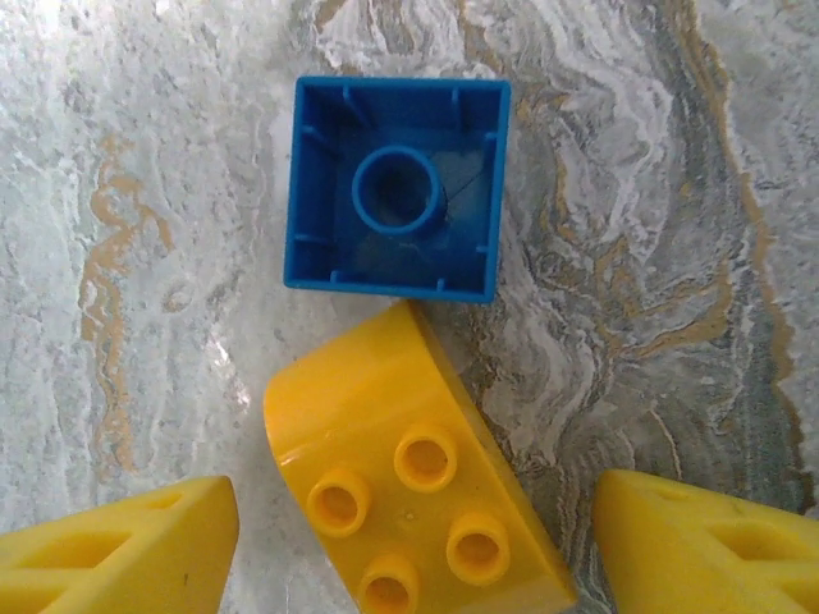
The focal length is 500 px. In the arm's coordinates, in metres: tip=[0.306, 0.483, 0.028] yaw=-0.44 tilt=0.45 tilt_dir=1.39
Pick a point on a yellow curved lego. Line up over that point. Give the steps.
Yellow curved lego: at (410, 485)
Where the gripper would land: (416, 496)
Offset right in the picture ≈ 0.001 m
Offset up in the picture ≈ 0.009 m
Picture right, in the arm's axes = (cos(yaw), sin(yaw)) = (cos(-0.44), sin(-0.44)) = (0.905, -0.426)
Picture up, in the arm's axes = (-sin(yaw), cos(yaw)) = (0.426, 0.905)
Move = offset right × picture right + offset up × picture up = 0.001 × (0.905, -0.426) + 0.009 × (0.426, 0.905) = (0.005, 0.008) m
Goal = tip + move = (0.306, 0.483) + (0.005, 0.008) = (0.311, 0.491) m
Length of the move = √(0.005² + 0.008²) = 0.009 m
Lined up to begin with (within 0.02 m)? 0.009 < 0.02, so yes
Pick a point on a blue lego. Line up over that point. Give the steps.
Blue lego: at (398, 188)
Where the gripper would land: (416, 496)
Offset right in the picture ≈ -0.002 m
Offset up in the picture ≈ 0.056 m
Picture right, in the arm's axes = (cos(yaw), sin(yaw)) = (cos(-0.44), sin(-0.44)) = (0.905, -0.426)
Picture up, in the arm's axes = (-sin(yaw), cos(yaw)) = (0.426, 0.905)
Move = offset right × picture right + offset up × picture up = -0.002 × (0.905, -0.426) + 0.056 × (0.426, 0.905) = (0.022, 0.052) m
Goal = tip + move = (0.306, 0.483) + (0.022, 0.052) = (0.328, 0.535) m
Length of the move = √(0.022² + 0.052²) = 0.056 m
Lined up to begin with (within 0.02 m)? 0.056 ≥ 0.02, so no
